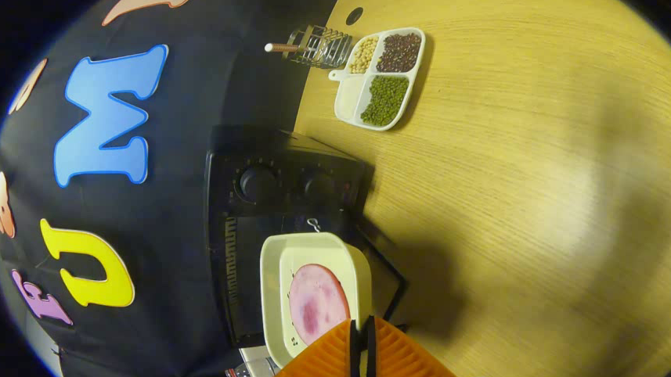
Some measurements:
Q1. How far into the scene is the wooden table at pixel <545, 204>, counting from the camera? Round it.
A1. 13 cm

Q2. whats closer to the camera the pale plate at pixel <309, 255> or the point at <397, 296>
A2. the pale plate at pixel <309, 255>

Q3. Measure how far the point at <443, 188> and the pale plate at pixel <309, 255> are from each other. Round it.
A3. 13 cm

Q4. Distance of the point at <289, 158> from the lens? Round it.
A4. 24 cm

